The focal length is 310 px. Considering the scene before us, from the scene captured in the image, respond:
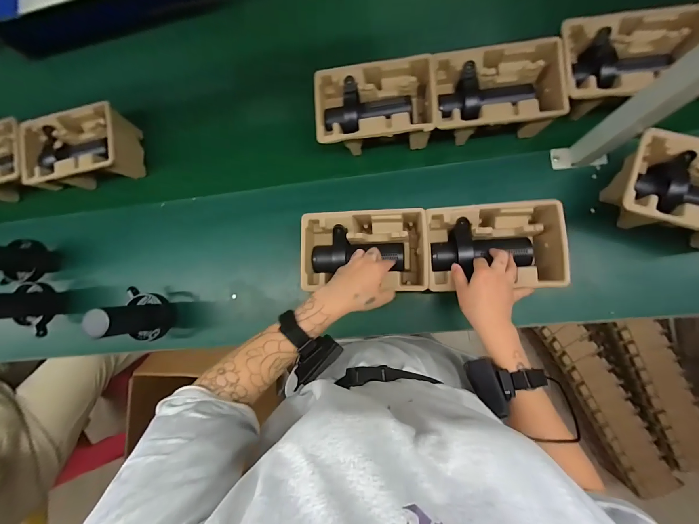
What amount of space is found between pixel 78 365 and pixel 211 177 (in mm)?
704

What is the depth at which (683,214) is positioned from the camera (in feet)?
1.560

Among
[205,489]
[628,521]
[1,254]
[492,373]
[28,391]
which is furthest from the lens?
[28,391]

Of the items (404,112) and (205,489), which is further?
(404,112)

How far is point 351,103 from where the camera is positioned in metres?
0.589

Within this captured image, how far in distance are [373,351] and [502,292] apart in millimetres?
211

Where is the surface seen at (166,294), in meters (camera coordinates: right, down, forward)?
(-0.442, 0.078, 0.744)

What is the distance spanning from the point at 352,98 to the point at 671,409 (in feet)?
4.321

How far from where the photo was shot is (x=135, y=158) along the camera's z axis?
0.723 meters

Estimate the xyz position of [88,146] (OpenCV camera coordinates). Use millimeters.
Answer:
(-585, -259, 691)

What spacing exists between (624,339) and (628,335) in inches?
0.84

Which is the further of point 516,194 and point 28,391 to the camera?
point 28,391

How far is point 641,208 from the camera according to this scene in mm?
492

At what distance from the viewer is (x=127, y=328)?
63.8 centimetres

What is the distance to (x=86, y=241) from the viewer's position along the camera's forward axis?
29.96 inches

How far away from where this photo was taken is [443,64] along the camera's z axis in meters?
0.570

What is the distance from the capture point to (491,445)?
23.4 centimetres

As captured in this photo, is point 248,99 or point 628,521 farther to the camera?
point 248,99

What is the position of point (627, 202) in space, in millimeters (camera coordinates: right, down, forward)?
(451, -97, 500)

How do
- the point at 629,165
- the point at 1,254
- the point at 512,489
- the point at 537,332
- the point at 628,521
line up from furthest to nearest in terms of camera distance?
the point at 537,332 → the point at 1,254 → the point at 629,165 → the point at 628,521 → the point at 512,489

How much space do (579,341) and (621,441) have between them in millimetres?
320

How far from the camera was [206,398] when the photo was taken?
34.3cm

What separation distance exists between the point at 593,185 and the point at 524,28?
389 mm
